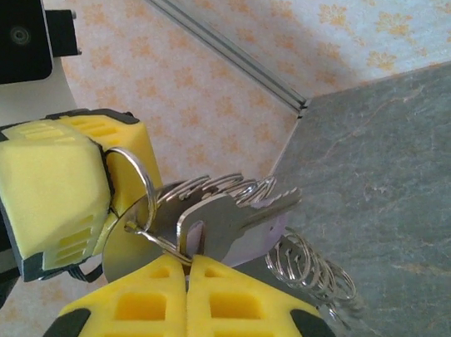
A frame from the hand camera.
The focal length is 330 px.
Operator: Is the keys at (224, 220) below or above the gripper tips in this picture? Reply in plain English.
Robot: The keys at (224, 220) appears above the gripper tips in the picture.
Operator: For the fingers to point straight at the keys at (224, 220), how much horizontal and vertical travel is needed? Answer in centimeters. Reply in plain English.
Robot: Along its own axes, the gripper should go toward the keys at (224, 220) by 1.0 cm right and 0.9 cm up.
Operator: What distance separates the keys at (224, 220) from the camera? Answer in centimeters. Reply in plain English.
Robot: The estimated depth of the keys at (224, 220) from the camera is 10.1 cm.
